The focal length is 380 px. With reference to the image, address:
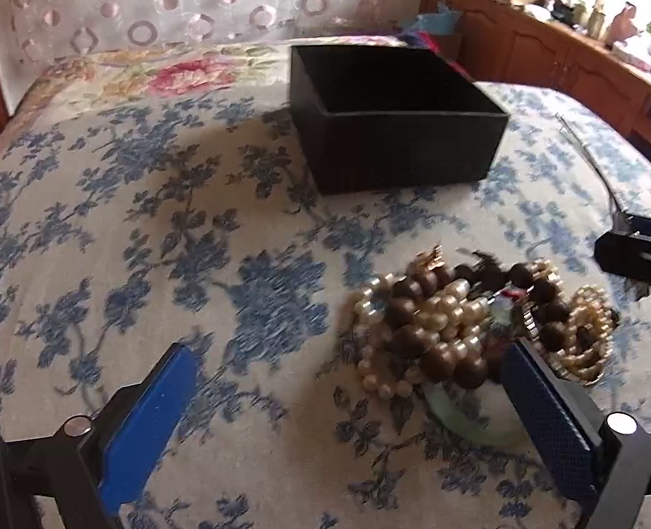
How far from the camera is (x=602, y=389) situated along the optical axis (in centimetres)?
15.4

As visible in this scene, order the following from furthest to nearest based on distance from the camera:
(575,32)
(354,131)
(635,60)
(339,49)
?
(575,32) > (635,60) > (339,49) > (354,131)

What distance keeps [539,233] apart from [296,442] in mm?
198

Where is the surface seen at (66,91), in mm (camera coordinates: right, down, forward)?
(-781, -489, 863)

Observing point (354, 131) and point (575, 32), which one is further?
point (575, 32)

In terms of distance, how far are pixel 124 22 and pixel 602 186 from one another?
2101mm

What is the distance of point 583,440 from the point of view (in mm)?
61

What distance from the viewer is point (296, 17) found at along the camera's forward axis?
1.77 meters

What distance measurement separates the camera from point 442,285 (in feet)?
0.57

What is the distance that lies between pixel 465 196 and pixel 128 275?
0.21m

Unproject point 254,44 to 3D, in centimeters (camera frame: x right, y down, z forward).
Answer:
(-25.8, -75.5, 115.7)

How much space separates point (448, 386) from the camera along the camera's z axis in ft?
0.52

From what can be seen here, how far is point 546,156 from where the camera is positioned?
0.29 m

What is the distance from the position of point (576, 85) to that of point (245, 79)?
120.6 cm

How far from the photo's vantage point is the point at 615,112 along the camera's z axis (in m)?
0.99

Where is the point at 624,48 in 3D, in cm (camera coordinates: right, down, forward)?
(107.3, -76.4, 89.7)

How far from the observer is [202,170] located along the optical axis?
0.809 feet

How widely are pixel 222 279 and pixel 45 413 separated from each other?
0.12m

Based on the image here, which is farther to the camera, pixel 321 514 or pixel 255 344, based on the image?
pixel 255 344

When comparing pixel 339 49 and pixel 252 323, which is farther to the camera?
pixel 339 49

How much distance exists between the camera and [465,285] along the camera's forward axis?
0.533 ft

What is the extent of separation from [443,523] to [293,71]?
0.950ft

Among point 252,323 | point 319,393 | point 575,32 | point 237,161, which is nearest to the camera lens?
point 319,393
